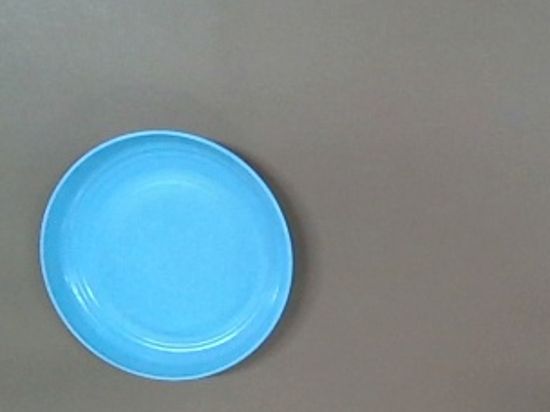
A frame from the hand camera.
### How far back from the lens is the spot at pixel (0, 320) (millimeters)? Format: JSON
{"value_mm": 615}

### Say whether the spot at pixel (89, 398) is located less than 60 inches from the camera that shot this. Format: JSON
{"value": true}

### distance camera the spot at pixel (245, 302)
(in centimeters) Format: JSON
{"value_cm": 57.0}

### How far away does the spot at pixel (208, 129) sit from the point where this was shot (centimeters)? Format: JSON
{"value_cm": 56.6}

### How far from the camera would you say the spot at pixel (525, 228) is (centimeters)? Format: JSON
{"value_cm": 53.4}

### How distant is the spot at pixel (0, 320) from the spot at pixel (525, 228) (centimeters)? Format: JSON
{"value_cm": 43.9}

